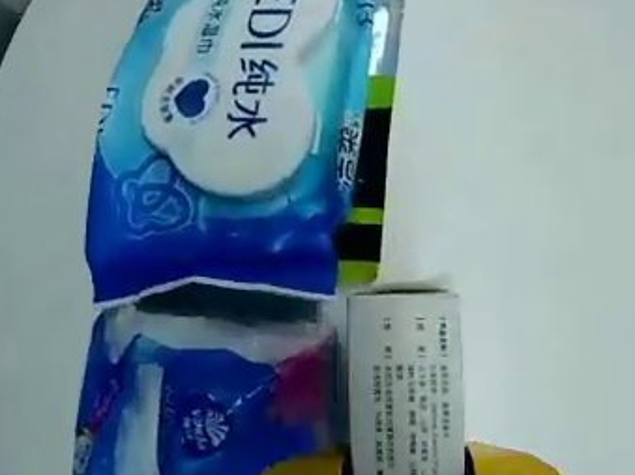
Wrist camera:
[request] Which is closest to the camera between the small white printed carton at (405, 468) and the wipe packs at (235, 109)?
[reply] the small white printed carton
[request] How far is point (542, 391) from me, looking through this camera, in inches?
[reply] 5.5 in
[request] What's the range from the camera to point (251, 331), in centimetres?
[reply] 11.7 cm
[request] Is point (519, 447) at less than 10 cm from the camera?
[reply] no
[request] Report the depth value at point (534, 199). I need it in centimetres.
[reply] 15.5 cm
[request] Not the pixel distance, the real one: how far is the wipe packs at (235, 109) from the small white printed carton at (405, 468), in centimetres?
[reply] 12.8 cm
